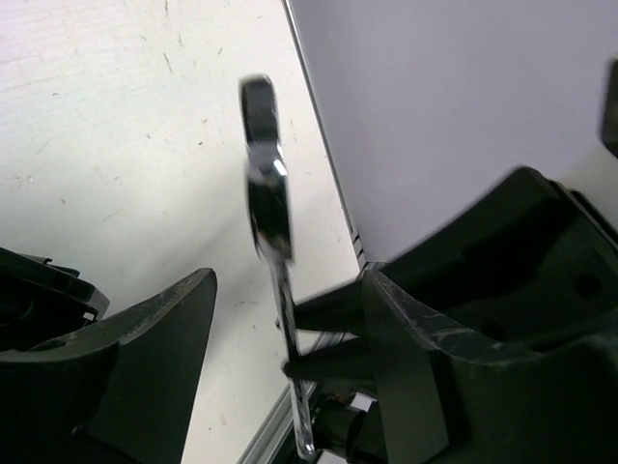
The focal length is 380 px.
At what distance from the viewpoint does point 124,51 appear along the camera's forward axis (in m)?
0.277

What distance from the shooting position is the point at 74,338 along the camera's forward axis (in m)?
0.080

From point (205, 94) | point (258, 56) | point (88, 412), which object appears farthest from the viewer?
point (258, 56)

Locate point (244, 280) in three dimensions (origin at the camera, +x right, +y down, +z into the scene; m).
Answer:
(-0.059, 0.047, 0.394)

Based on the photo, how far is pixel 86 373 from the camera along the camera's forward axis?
0.062 m

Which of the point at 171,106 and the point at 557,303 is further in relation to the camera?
the point at 171,106

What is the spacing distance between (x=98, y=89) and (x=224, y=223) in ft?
0.504

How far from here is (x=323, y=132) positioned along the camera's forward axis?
1.710ft

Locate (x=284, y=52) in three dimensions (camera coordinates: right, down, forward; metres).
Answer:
(-0.020, -0.209, 0.430)

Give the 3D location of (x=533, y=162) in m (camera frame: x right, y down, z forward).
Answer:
(0.284, -0.089, 0.460)

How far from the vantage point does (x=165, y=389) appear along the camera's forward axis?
9.6 centimetres

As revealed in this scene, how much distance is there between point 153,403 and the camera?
0.089 metres

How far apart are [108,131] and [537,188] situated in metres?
0.268

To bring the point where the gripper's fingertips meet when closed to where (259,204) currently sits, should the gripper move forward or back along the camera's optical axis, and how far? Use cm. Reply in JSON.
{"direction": "back", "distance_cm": 4.9}

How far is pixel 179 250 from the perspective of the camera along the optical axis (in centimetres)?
32.5

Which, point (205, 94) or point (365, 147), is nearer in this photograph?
point (205, 94)

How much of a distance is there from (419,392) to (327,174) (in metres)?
0.457

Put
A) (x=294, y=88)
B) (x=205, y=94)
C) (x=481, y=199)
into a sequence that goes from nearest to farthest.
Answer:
(x=481, y=199)
(x=205, y=94)
(x=294, y=88)

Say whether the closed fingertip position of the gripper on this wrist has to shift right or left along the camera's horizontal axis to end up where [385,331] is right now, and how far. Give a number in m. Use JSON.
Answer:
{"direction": "right", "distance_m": 0.029}

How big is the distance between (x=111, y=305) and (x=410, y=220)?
1.478 feet

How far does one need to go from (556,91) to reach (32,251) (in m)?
0.506

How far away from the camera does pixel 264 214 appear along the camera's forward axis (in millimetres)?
99

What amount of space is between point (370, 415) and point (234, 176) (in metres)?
0.322

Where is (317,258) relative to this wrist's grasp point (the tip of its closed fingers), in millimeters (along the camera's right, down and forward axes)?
(26, 14, 357)

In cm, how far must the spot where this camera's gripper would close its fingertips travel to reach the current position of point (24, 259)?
11.8

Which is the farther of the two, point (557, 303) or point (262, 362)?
point (262, 362)

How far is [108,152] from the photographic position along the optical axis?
27.2cm
